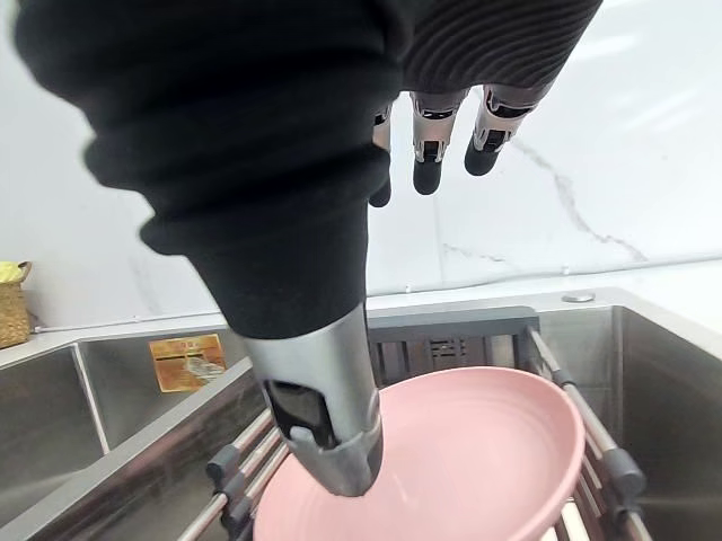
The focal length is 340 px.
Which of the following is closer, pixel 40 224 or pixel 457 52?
pixel 457 52

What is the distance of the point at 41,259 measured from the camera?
63.3 cm

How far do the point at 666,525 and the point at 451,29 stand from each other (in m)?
0.245

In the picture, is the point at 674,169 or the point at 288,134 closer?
the point at 288,134

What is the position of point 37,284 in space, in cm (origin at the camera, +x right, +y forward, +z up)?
(-59.9, 64.8, 0.1)

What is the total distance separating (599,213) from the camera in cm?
38.7

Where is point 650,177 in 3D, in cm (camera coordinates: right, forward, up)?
(32.4, 37.0, 11.7)

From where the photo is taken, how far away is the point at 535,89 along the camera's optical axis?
8.8cm

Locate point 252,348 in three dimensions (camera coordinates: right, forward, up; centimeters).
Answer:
(-1.5, 5.3, -1.0)

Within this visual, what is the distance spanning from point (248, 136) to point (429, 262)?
42.6 centimetres

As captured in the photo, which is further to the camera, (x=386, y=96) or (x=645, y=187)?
(x=645, y=187)

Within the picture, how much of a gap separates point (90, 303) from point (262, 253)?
752 mm

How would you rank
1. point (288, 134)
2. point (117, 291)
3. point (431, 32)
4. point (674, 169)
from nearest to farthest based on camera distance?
point (288, 134)
point (431, 32)
point (674, 169)
point (117, 291)

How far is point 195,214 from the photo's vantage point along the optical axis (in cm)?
4.2

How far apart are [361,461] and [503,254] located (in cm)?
40.7

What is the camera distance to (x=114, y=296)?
0.615 meters

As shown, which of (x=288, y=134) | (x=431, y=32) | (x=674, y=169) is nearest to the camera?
(x=288, y=134)

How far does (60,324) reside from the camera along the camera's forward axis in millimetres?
657

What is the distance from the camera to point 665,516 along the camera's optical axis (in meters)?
0.172

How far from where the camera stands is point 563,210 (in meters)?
0.394

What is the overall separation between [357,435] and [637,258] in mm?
465

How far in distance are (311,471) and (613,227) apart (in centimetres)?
45.4

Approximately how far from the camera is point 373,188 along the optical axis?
0.051 m
